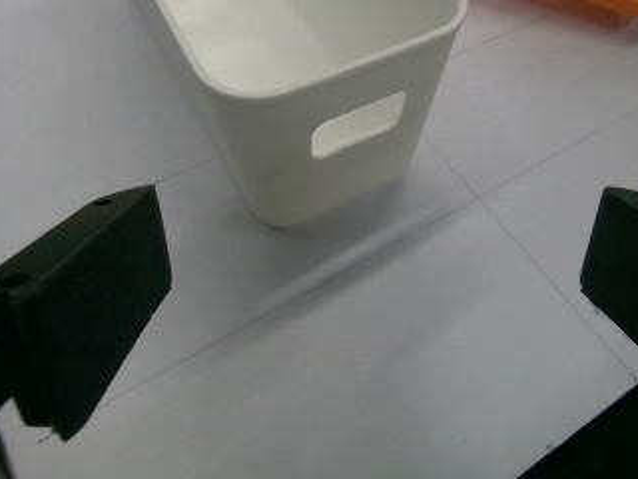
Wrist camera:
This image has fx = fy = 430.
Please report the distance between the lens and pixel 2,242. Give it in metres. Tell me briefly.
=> Approximately 0.215 m.
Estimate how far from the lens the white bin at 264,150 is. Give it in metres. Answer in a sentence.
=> That's 0.153 m.
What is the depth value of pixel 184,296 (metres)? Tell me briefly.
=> Approximately 0.199 m.
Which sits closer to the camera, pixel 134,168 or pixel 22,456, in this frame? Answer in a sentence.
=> Pixel 22,456 is closer to the camera.
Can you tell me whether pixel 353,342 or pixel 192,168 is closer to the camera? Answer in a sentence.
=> Pixel 353,342 is closest.
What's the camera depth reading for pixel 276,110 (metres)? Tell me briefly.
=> 0.134 m, roughly.
